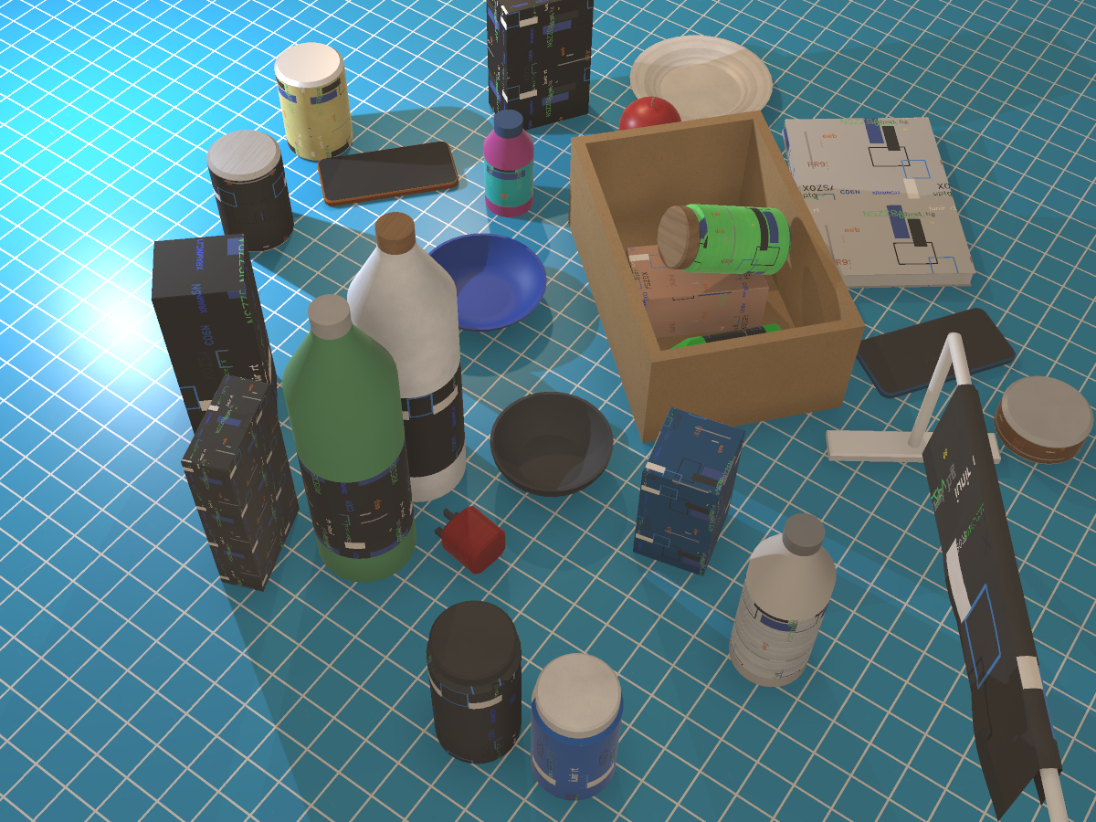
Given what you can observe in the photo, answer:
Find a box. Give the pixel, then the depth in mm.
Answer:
[210, 317], 1177 mm

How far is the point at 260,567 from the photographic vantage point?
118.5 centimetres

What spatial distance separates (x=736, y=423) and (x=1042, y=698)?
0.43 metres

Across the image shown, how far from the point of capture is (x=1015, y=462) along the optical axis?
130.3 centimetres

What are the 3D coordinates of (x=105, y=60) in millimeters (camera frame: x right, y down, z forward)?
(-525, -416, 1639)

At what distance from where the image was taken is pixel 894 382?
1.35 meters

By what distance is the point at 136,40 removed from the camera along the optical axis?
1.66 meters

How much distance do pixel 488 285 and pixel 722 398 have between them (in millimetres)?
290

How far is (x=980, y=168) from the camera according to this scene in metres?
1.55

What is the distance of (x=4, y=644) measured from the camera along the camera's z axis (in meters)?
1.17

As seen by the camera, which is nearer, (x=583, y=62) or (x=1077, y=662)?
(x=1077, y=662)

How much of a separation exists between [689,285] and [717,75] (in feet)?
1.31

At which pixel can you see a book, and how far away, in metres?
[879, 200], 1.486 metres

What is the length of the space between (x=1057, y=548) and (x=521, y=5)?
2.496 feet

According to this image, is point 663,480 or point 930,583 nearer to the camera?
point 663,480

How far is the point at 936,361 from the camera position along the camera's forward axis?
1366 mm

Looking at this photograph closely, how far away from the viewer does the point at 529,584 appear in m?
1.22

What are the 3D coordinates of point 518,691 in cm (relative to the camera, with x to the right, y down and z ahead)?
(-2.3, 21.5, 105.6)

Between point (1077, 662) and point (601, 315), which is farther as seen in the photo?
point (601, 315)
